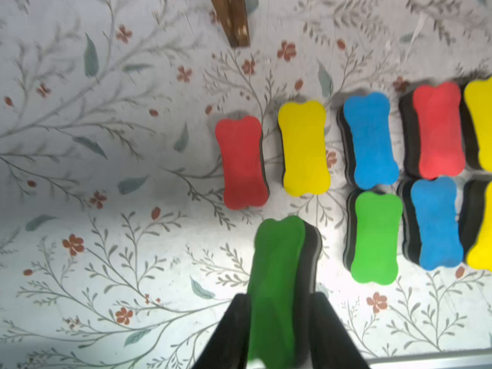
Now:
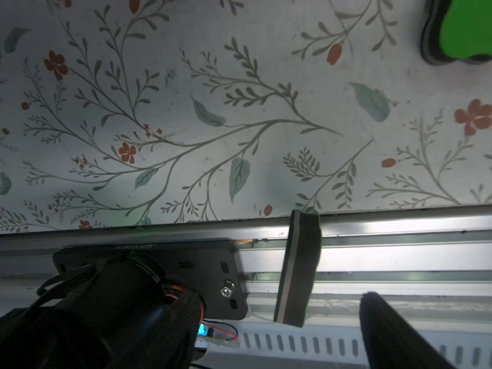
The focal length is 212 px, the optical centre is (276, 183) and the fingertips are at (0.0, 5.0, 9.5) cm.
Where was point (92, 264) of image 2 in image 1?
out of view
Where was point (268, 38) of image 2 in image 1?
[251, 246]
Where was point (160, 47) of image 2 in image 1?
[170, 242]
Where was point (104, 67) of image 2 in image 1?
[119, 250]
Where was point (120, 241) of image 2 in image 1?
out of view
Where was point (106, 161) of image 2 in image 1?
[100, 321]
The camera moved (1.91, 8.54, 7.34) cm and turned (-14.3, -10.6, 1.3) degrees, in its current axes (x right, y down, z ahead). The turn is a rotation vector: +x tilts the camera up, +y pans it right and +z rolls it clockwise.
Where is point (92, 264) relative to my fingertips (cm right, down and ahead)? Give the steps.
In image 1: out of view, so can't triangulate
Depth by eye ≈ 19.7 cm
Right of the camera ≈ -17.2 cm
Down from the camera ≈ 7.0 cm
From the fingertips = (right, down, depth) - fingertips = (-17.2, 7.0, 19.7) - (0.0, 5.0, 9.5) = (-17.2, 2.0, 10.2) cm
Between the fingers? no
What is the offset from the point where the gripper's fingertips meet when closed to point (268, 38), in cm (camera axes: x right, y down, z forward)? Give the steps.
In image 1: (251, 246)
Lens distortion: small, but non-square pixels can throw off triangulation
Depth by eye ≈ 12.6 cm
Right of the camera ≈ -0.5 cm
Down from the camera ≈ -8.1 cm
From the fingertips = (right, down, depth) - fingertips = (-0.5, -8.1, 12.6) - (0.0, 5.0, 9.5) = (-0.5, -13.1, 3.1) cm
Between the fingers? no
